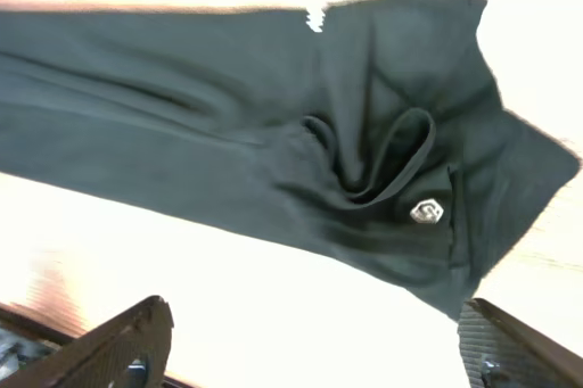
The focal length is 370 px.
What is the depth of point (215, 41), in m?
0.307
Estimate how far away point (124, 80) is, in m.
0.345
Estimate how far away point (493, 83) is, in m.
0.257
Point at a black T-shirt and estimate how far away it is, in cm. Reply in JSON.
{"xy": [293, 135], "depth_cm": 30.8}
